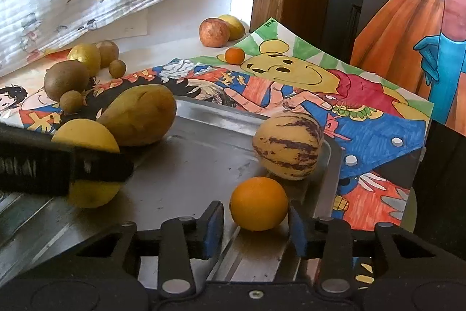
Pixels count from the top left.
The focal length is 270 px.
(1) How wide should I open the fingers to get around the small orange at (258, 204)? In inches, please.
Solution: Approximately 1.2 in
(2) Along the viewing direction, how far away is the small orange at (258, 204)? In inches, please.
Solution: Approximately 5.2 in
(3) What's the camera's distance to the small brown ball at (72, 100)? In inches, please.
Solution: Approximately 9.7 in
